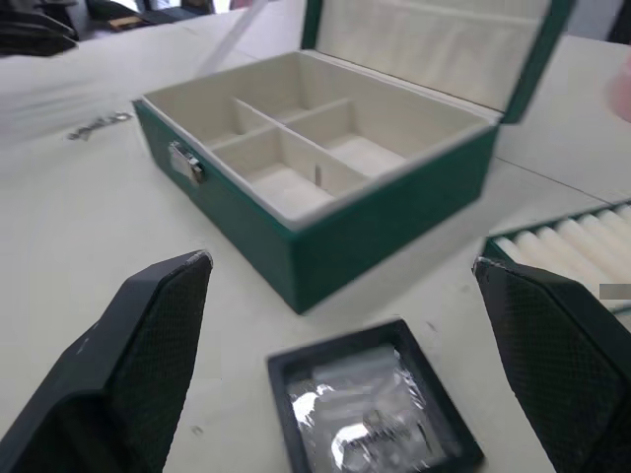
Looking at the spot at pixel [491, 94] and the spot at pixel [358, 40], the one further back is the spot at pixel [358, 40].
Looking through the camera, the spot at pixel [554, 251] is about 21.9 cm away.
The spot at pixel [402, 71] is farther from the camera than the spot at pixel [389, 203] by 11.3 cm.
